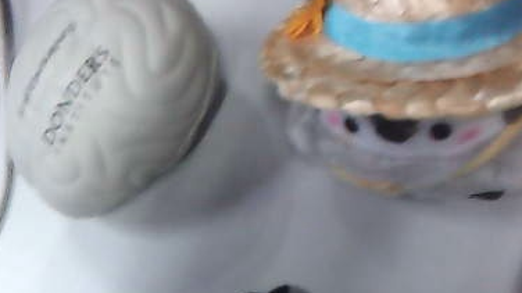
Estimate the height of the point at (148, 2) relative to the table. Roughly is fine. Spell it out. five centimetres
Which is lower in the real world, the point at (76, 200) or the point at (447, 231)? the point at (447, 231)
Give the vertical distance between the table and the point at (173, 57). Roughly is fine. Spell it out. four centimetres
